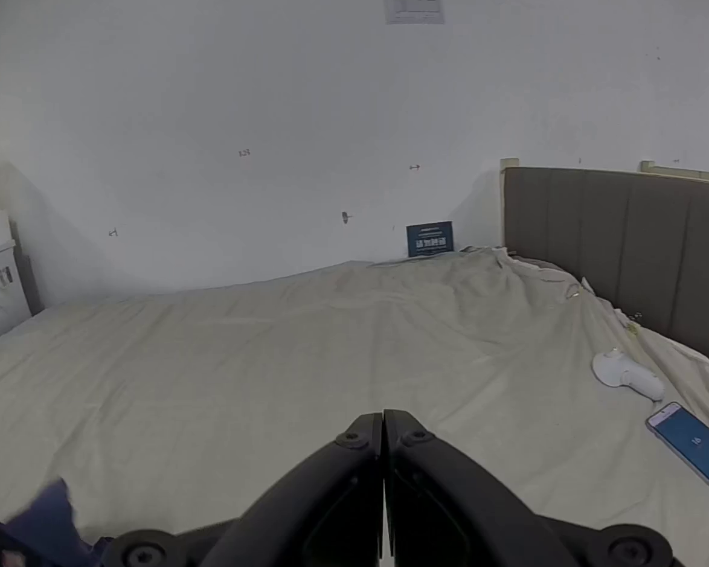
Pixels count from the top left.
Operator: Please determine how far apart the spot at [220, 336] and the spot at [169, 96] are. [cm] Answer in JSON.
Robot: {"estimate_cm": 96.3}
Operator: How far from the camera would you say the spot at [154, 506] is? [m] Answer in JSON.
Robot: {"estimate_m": 0.340}
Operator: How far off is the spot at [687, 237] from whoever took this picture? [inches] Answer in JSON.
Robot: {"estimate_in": 14.6}
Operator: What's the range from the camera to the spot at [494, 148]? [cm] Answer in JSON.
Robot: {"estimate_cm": 118.0}
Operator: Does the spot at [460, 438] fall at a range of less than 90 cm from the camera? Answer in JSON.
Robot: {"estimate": true}
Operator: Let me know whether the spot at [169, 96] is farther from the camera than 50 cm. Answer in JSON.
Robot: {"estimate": true}
